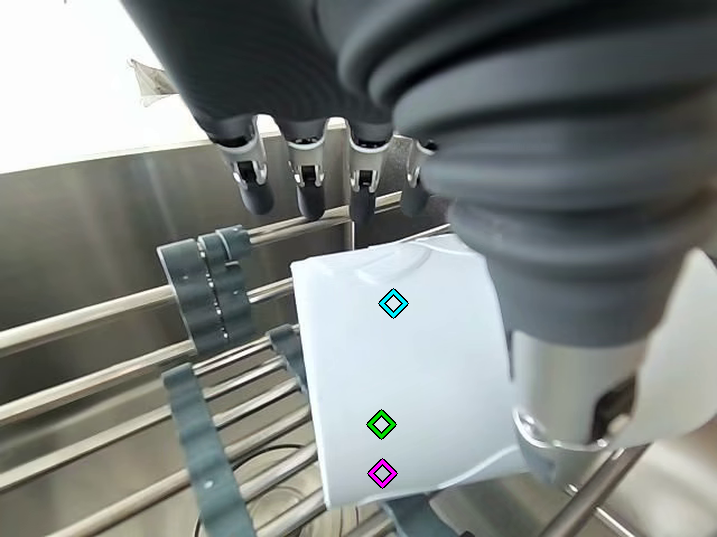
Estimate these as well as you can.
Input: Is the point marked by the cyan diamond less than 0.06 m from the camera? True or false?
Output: False.
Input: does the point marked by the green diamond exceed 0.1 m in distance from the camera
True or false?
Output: False.
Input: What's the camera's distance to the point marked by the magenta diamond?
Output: 0.087 m.
